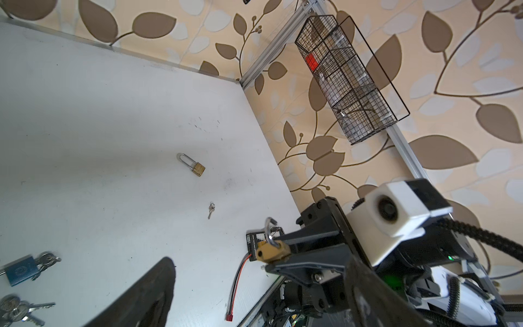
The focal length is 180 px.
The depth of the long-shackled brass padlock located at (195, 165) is 19 in.
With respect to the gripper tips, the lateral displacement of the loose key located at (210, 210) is 5 in left.
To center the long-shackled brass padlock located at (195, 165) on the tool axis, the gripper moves 7 in left and 5 in down.
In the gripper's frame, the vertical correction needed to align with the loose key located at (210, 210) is 9 in down.
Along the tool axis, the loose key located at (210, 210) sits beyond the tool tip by 12 in.
